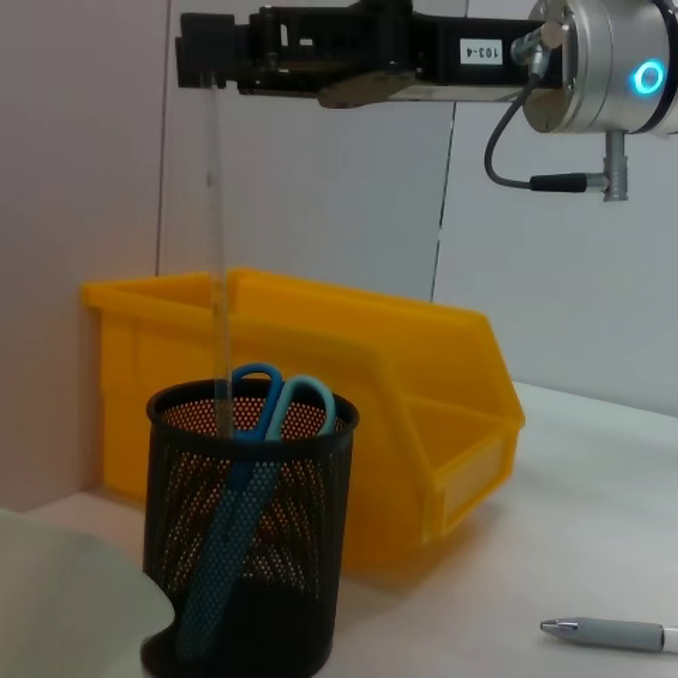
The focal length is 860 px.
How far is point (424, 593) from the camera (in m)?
0.428
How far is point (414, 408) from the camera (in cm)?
53.8
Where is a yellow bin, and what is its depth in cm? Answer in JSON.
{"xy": [418, 366], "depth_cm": 53.8}
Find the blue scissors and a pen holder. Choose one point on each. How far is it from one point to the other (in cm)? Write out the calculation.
Blue scissors: pixel (249, 488), depth ~ 31.5 cm
Pen holder: pixel (264, 620), depth ~ 33.3 cm
Difference across the image ~ 5.4 cm
Depth difference = 33.3 - 31.5 = 1.8 cm
Straight-line distance = sqrt(difference across the image**2 + depth difference**2) = sqrt(5.4**2 + 1.8**2) = 5.7 cm
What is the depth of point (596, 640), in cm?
39.4
